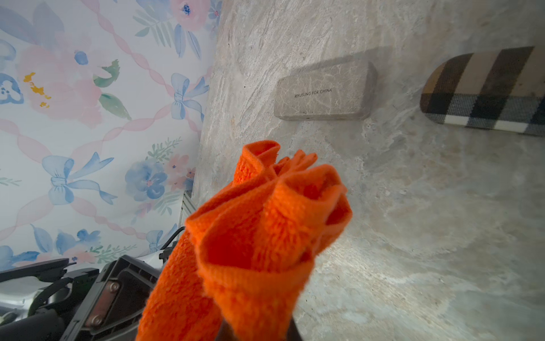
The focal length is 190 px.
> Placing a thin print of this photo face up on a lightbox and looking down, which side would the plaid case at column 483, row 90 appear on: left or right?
right
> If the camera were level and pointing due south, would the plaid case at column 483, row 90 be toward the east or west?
west
